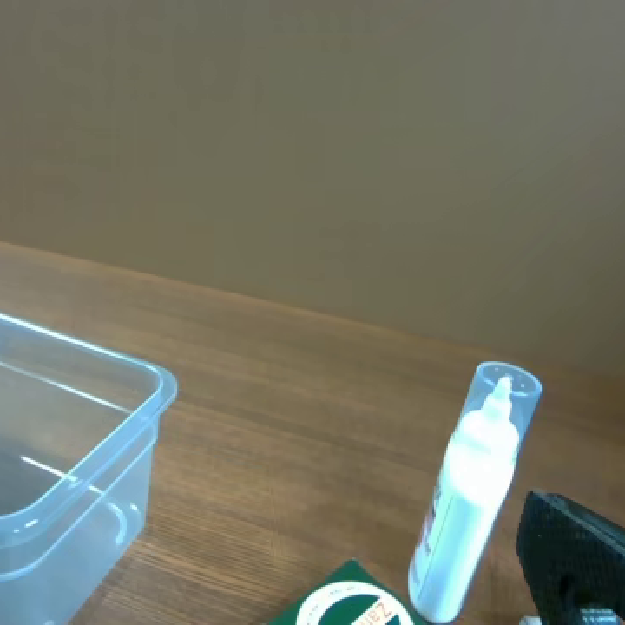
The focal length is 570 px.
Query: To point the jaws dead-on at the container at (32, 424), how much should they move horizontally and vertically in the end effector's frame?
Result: 15.1 cm to the left / 14.6 cm down
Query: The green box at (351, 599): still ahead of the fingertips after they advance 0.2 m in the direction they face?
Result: Nope
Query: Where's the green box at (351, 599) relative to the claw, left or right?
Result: Right
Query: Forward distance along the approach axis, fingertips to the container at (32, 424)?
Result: Approximately 22.7 cm
